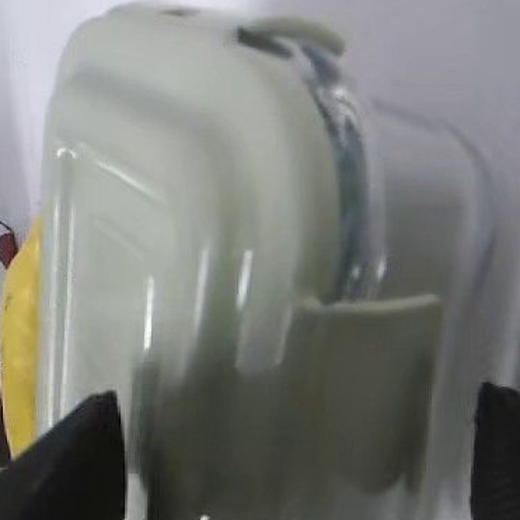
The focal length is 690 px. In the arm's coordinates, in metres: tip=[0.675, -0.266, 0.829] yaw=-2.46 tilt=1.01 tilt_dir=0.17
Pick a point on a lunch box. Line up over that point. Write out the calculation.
Lunch box: pixel (245, 330)
Spot straight below the gripper: (296, 435)
Error right in the image ~ 0.010 m (as if seen from straight overhead; perspective puts the point's pixel left of the landing spot)
Error up in the image ~ 0.020 m
Image right, in the arm's axes = (cos(yaw), sin(yaw)) = (cos(-2.46), sin(-2.46)) = (-0.777, -0.630)
Image up, in the arm's axes = (-sin(yaw), cos(yaw)) = (0.630, -0.777)
Move = error right * image right + error up * image up = 0.010 * (-0.777, -0.630) + 0.020 * (0.630, -0.777) = (0.005, -0.022) m
Target = tip + move = (0.675, -0.266) + (0.005, -0.022) = (0.680, -0.288) m
Length of the move = sqrt(0.005**2 + (-0.022)**2) = 0.023 m
Lined up before the move (within 0.02 m)? 0.023 >= 0.02, so no
